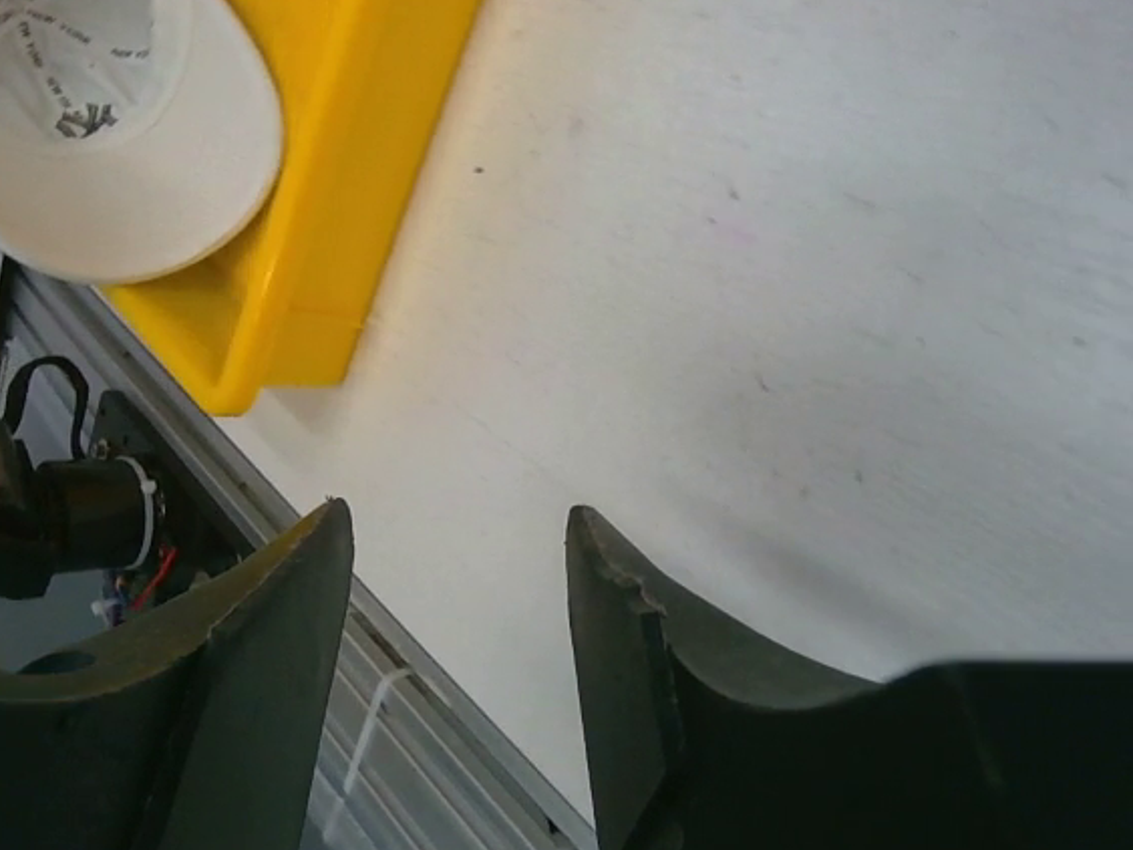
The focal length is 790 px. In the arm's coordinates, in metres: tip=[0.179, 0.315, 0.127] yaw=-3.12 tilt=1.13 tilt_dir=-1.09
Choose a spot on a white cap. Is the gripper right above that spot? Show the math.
White cap: at (79, 87)
Where the gripper would land: (729, 511)
Offset right in the picture: about -0.357 m
Offset up in the picture: about 0.228 m
Picture right, in the arm's axes = (cos(yaw), sin(yaw)) = (cos(-3.12), sin(-3.12)) = (-1.000, -0.022)
Picture up, in the arm's axes = (-sin(yaw), cos(yaw)) = (0.022, -1.000)
Move = offset right * picture right + offset up * picture up = -0.357 * (-1.000, -0.022) + 0.228 * (0.022, -1.000) = (0.362, -0.220) m
Target = tip + move = (0.179, 0.315) + (0.362, -0.220) = (0.541, 0.095) m
Distance to move = sqrt(0.362^2 + (-0.220)^2) = 0.424 m
Lined up (within 0.02 m)? 0.424 >= 0.02, so no
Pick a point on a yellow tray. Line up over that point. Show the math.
Yellow tray: at (361, 23)
Where the gripper would land: (729, 511)
Offset right in the picture: about -0.096 m
Offset up in the picture: about 0.158 m
Picture right, in the arm's axes = (cos(yaw), sin(yaw)) = (cos(-3.12), sin(-3.12)) = (-1.000, -0.022)
Picture up, in the arm's axes = (-sin(yaw), cos(yaw)) = (0.022, -1.000)
Move = offset right * picture right + offset up * picture up = -0.096 * (-1.000, -0.022) + 0.158 * (0.022, -1.000) = (0.099, -0.156) m
Target = tip + move = (0.179, 0.315) + (0.099, -0.156) = (0.278, 0.159) m
Distance to move = sqrt(0.099^2 + (-0.156)^2) = 0.185 m
Lined up to begin with (within 0.02 m)? 0.185 >= 0.02, so no
